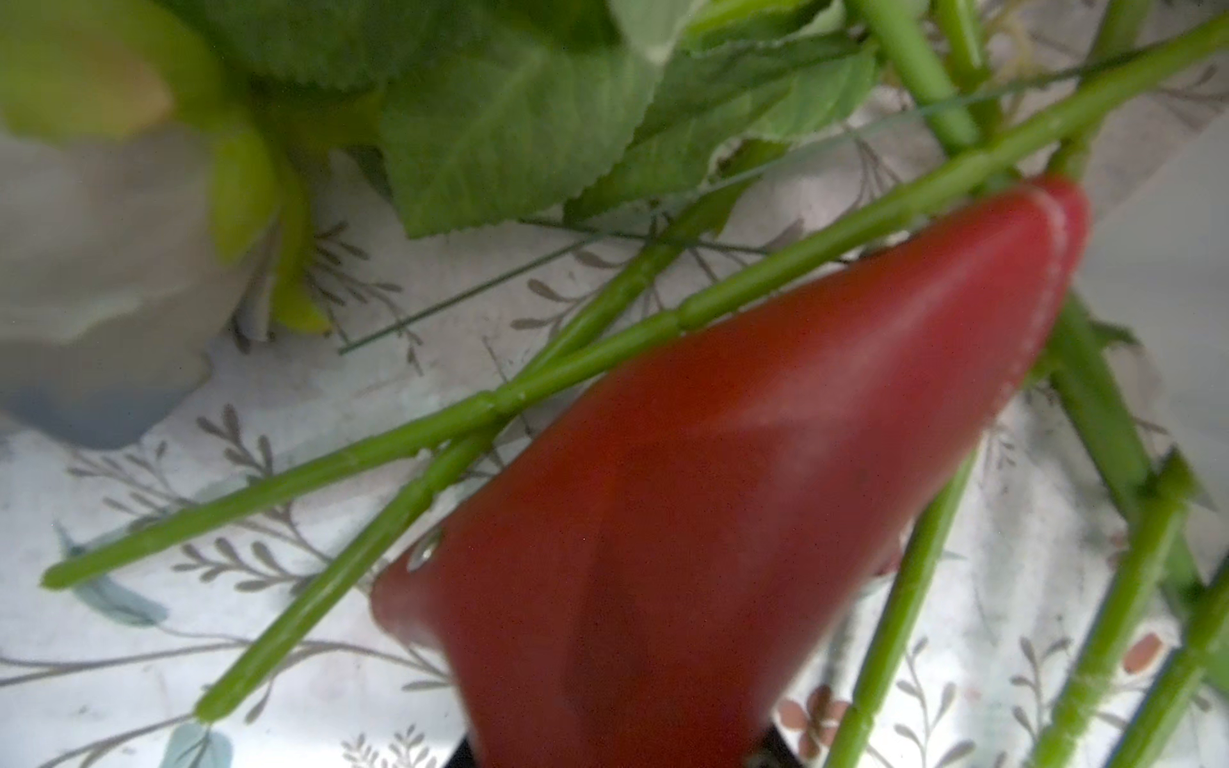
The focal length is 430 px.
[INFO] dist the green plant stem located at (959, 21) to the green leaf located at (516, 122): 7.8 centimeters
